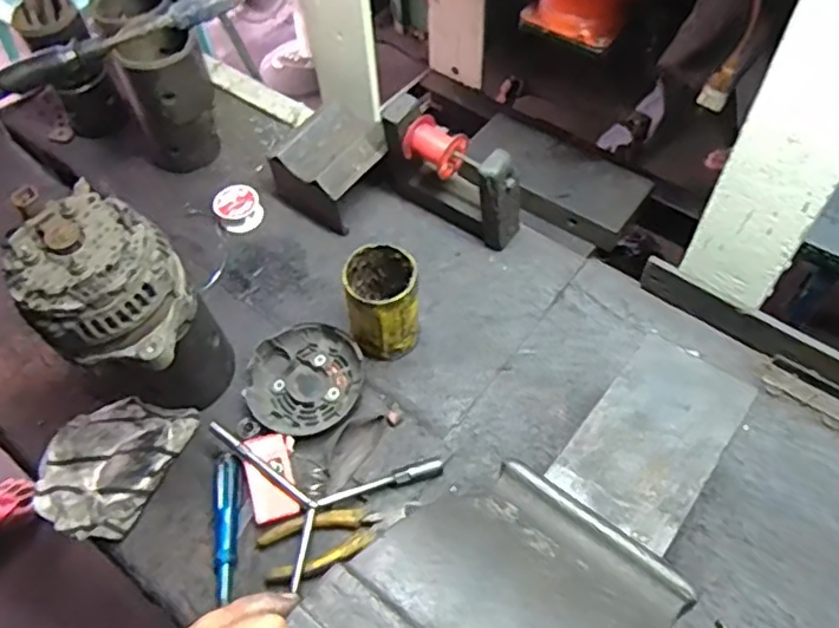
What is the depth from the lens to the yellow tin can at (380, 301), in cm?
72.4
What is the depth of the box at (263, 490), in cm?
66.8
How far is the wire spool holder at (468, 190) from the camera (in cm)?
80.0
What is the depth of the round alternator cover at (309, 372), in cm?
73.1
